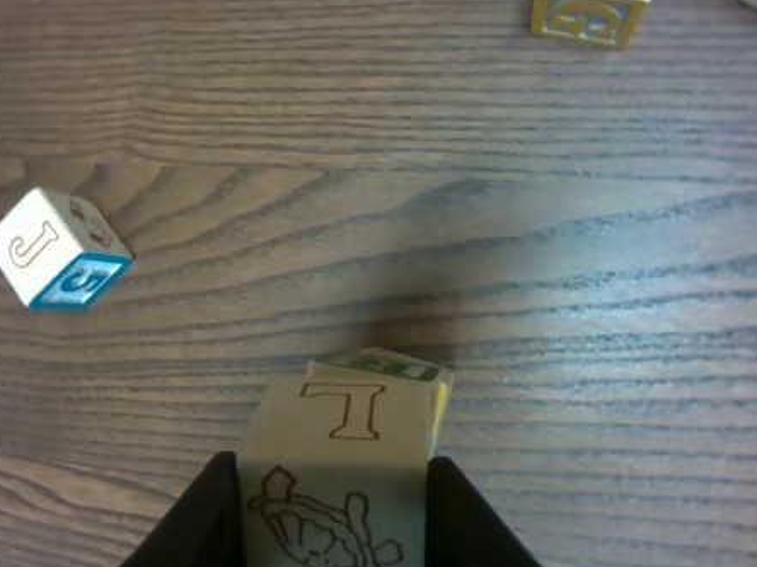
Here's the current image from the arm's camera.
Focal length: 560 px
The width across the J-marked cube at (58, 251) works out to 4.2 cm.
